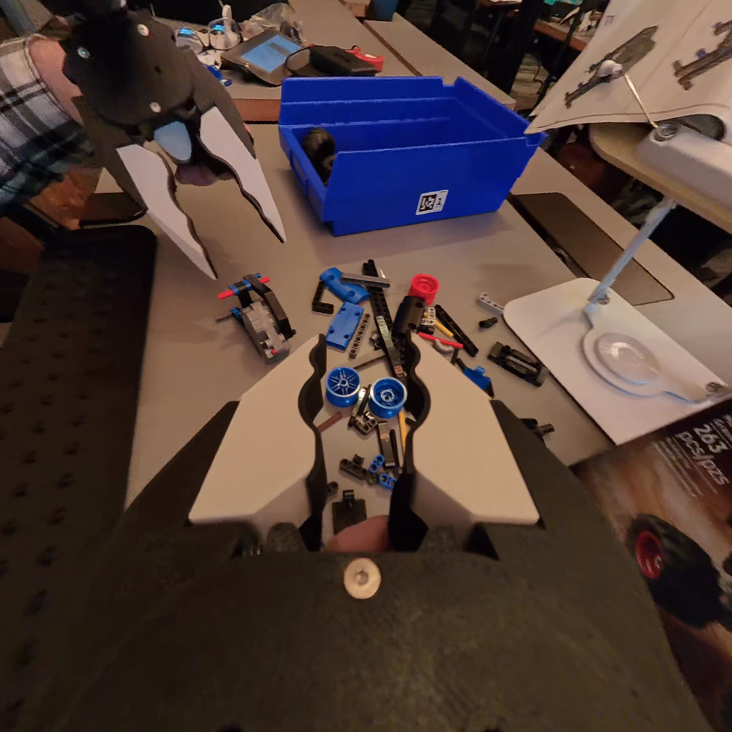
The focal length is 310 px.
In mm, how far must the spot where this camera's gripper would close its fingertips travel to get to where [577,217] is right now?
515

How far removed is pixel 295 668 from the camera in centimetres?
4.1

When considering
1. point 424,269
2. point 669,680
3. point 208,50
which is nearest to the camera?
point 669,680

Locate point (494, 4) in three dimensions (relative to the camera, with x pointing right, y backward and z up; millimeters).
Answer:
(770, -1838, 2162)

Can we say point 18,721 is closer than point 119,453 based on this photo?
Yes

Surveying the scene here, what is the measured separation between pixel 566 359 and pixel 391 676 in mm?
346

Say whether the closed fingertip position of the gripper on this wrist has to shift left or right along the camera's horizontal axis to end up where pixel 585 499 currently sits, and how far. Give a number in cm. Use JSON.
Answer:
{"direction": "right", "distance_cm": 4.7}

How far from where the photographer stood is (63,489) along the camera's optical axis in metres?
0.196

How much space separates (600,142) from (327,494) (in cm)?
33.9

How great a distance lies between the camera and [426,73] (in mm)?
716

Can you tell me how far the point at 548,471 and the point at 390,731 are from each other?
0.057 meters

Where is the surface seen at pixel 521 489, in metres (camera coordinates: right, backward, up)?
(0.034, -0.068, -0.027)

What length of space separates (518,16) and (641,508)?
1.088m

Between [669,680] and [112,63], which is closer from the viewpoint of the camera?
[669,680]

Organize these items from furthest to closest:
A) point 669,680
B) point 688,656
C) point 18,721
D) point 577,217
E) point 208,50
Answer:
point 208,50
point 577,217
point 688,656
point 18,721
point 669,680

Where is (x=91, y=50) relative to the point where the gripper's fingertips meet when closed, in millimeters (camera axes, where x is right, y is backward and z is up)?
(-176, -44, 187)

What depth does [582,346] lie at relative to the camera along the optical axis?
32.8 centimetres

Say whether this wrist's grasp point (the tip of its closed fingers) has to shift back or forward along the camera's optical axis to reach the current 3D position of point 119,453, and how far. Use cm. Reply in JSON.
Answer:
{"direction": "forward", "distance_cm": 6.6}

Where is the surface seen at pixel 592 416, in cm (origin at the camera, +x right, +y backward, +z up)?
(20.7, -28.2, -4.6)

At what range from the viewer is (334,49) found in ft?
1.849

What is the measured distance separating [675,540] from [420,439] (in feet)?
0.658

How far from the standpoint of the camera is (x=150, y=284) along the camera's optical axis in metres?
0.314

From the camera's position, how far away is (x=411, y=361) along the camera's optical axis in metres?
0.127

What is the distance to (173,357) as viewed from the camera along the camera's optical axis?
0.278 m

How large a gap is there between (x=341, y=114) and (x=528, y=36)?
26.93 inches

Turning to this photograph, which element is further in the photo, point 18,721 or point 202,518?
point 18,721

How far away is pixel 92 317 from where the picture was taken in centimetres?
26.9
